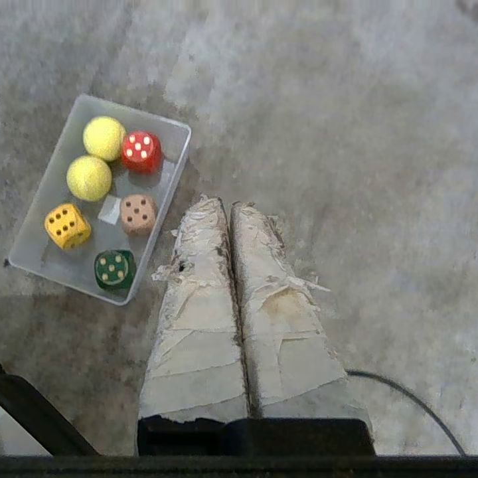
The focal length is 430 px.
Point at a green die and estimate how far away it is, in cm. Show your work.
Position in the image: (113, 261)
Edges: (94, 269), (135, 269)
Span in pixels = 135 - 94 = 41 px
True span ≈ 5.7 cm
Distance from the camera = focal length × true span / span in pixels = 430 × 5.7 / 41 = 59.8 cm
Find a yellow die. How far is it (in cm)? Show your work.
Position in the image: (66, 224)
Edges: (54, 208), (79, 244)
Span in pixels = √((79 - 54)² + (244 - 208)²) = 44 px
True span ≈ 6.3 cm
Distance from the camera = focal length × true span / span in pixels = 430 × 6.3 / 44 = 61.6 cm
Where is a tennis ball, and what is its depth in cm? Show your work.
Position in the image: (89, 173)
Edges: (66, 174), (111, 182)
Span in pixels = √((111 - 66)² + (182 - 174)²) = 46 px
True span ≈ 6.6 cm
Distance from the camera = focal length × true span / span in pixels = 430 × 6.6 / 46 = 61.7 cm
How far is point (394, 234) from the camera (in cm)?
63.2
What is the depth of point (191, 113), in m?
0.70
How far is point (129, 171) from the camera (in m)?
0.68
